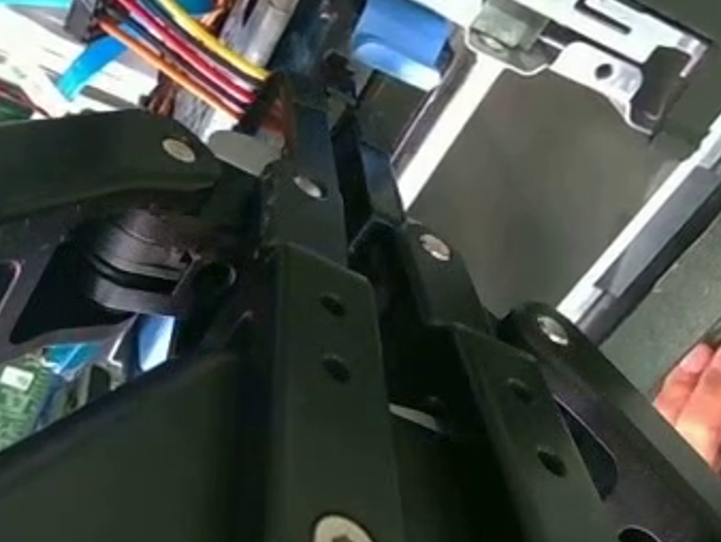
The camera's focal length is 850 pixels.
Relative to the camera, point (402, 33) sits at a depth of 15 centimetres.
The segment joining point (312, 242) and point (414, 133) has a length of 7 centimetres.
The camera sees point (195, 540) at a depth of 7 centimetres.
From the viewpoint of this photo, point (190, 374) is 8 centimetres away.
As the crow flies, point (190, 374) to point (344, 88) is 9 centimetres.
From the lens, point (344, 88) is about 16 centimetres away.
